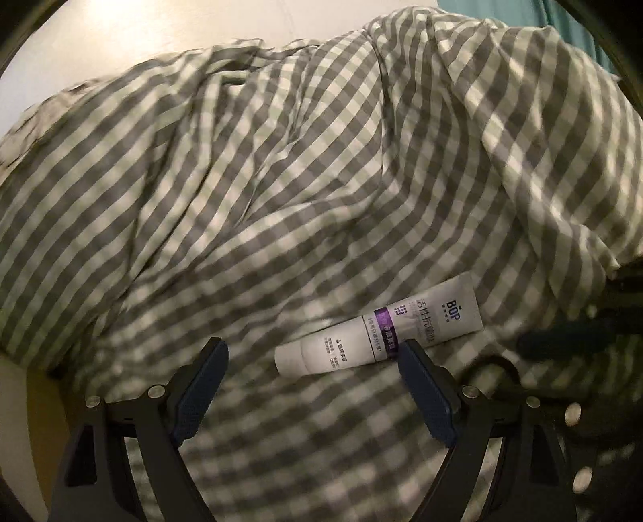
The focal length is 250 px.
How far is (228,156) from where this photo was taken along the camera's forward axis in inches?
6.34

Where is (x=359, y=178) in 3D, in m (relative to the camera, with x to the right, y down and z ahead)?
(0.039, -0.082, 0.199)

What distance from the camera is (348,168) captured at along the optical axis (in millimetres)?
199

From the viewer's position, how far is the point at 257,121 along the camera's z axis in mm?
167

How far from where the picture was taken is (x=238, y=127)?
0.16 meters

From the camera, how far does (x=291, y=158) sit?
182mm

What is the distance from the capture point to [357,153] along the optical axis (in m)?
0.19

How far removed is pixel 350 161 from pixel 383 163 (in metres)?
0.03

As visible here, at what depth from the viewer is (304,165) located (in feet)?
0.61

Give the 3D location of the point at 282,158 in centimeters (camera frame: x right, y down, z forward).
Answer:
(-2.5, -9.2, 18.0)

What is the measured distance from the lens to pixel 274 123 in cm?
17.1
